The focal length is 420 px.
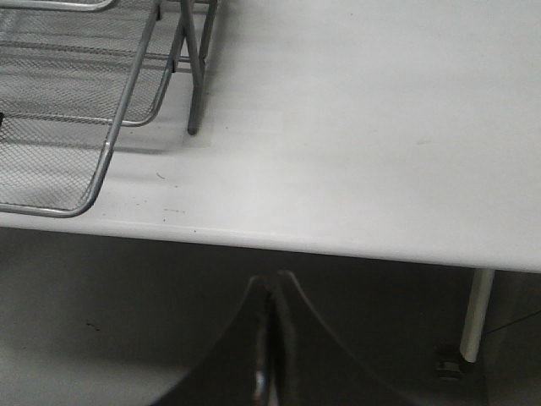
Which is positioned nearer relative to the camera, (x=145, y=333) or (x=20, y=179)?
(x=20, y=179)

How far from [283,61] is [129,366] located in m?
0.891

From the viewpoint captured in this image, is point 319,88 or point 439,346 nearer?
point 319,88

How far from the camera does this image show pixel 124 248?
1.012 meters

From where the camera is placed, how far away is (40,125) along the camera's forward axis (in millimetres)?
452

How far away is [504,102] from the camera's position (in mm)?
463

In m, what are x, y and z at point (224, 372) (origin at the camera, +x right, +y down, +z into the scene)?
(-0.007, 0.030, 0.069)

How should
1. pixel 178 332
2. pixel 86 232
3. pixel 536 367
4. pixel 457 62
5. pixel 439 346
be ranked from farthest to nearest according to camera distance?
pixel 178 332 → pixel 439 346 → pixel 536 367 → pixel 457 62 → pixel 86 232

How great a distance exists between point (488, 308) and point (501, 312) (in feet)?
0.131

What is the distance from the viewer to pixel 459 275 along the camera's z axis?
104.1 centimetres

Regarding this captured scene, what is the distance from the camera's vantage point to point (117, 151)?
43.6 cm

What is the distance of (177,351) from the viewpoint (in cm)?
105.9

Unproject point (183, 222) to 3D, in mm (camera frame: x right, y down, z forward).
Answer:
(-81, 28, 399)

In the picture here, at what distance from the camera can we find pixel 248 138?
0.443 meters

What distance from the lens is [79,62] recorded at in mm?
483

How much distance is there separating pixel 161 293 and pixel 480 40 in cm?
93.0

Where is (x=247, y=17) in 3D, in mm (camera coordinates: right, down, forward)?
(-26, -222, 529)

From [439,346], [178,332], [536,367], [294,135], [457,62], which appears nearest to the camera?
[294,135]

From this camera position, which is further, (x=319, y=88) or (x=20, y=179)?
(x=319, y=88)

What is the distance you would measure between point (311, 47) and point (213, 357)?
0.481 metres

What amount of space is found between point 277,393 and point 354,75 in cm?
44.5

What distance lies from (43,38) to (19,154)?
15.8 centimetres

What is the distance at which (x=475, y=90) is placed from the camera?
47.2 centimetres
